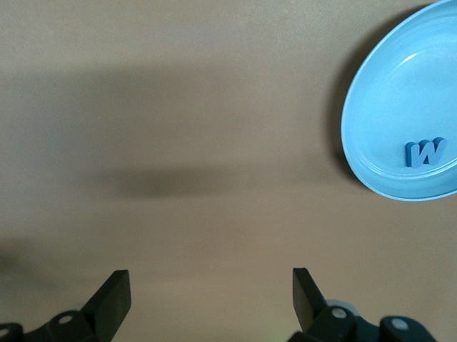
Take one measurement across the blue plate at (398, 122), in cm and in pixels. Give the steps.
True size ≈ 17.5 cm
Edge pixels: (399, 25), (399, 199)
Size in pixels = 199 − 25 = 174 px
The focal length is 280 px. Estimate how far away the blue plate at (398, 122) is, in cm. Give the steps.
Depth = focal length × true size ÷ size in pixels = 280 × 17.5 ÷ 174 = 28.2 cm
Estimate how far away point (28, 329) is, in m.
0.402
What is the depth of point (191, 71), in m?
0.262
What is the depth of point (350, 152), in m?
0.283
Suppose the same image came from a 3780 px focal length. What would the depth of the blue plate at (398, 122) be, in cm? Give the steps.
Depth = focal length × true size ÷ size in pixels = 3780 × 17.5 ÷ 174 = 380.2 cm
